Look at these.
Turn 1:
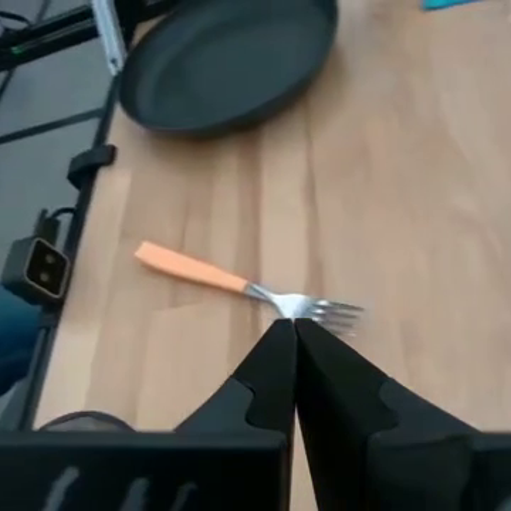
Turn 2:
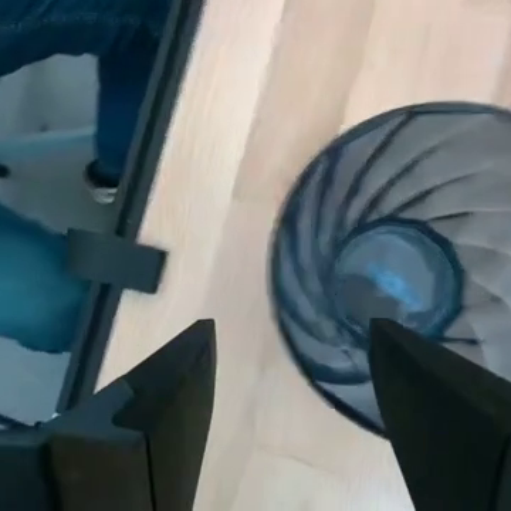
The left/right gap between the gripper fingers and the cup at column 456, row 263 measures 0.091 meters to the right.
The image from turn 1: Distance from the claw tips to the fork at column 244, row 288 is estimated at 0.226 meters.
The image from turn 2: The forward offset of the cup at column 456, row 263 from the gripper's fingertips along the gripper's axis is 0.110 meters.
